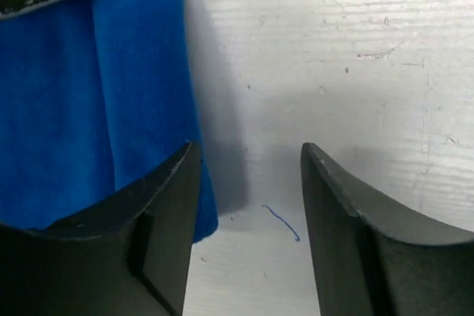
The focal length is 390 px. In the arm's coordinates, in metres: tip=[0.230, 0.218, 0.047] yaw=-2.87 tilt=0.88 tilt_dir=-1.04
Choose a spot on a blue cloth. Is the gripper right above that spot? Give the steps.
Blue cloth: at (64, 100)
Where the gripper would land: (273, 141)
Gap right in the image ≈ -0.107 m
Gap up in the image ≈ 0.019 m
Image right, in the arm's axes = (cos(yaw), sin(yaw)) = (cos(-2.87), sin(-2.87)) = (-0.963, -0.268)
Image up, in the arm's axes = (-sin(yaw), cos(yaw)) = (0.268, -0.963)
Move = gap right × image right + gap up × image up = -0.107 × (-0.963, -0.268) + 0.019 × (0.268, -0.963) = (0.108, 0.010) m
New position = tip + move = (0.230, 0.218) + (0.108, 0.010) = (0.338, 0.228) m
Length of the move = √(0.108² + 0.010²) = 0.108 m
Lined up (within 0.02 m)? 0.108 ≥ 0.02, so no
